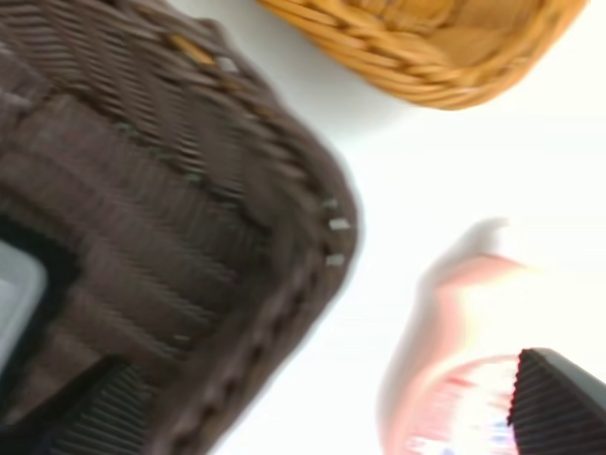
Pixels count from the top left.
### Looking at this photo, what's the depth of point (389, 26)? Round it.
24 centimeters.

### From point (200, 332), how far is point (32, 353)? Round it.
7 centimeters.

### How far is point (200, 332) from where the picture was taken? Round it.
25 centimeters.

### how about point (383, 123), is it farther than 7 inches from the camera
Yes.

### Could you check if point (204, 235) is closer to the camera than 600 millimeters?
Yes.

